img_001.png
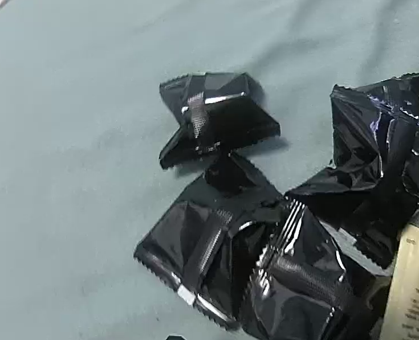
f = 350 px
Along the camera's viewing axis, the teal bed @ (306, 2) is 22.5 centimetres out.
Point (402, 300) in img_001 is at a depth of 12.7 centimetres.
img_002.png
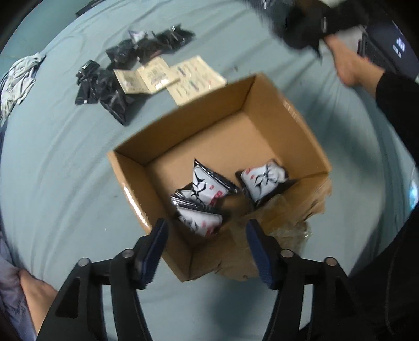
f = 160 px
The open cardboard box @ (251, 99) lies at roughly 18.1 centimetres from the camera.
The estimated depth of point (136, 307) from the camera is 4.1 centimetres.
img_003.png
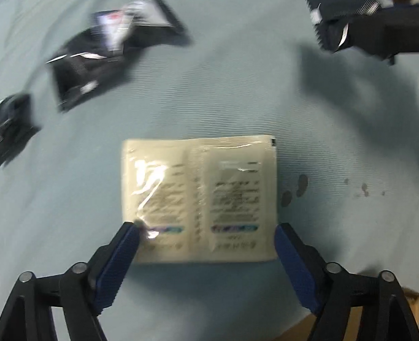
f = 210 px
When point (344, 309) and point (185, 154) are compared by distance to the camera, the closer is point (344, 309).
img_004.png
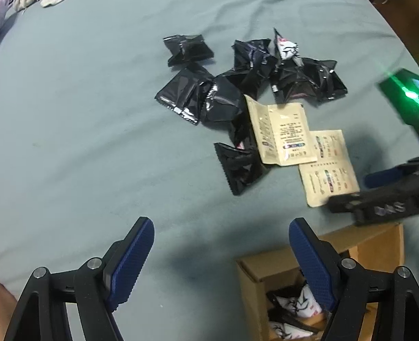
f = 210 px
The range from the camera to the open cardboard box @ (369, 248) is 20.4 centimetres.
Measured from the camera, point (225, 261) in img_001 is 14.7 centimetres away.
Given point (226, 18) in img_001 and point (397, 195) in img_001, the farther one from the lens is point (226, 18) in img_001.
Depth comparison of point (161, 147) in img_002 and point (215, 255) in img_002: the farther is point (161, 147) in img_002.
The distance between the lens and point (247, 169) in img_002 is 20.5 centimetres.
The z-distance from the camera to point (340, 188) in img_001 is 14.2 centimetres.
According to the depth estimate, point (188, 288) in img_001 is 15.6 centimetres from the camera.
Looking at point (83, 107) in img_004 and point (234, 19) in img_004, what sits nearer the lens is point (83, 107) in img_004.
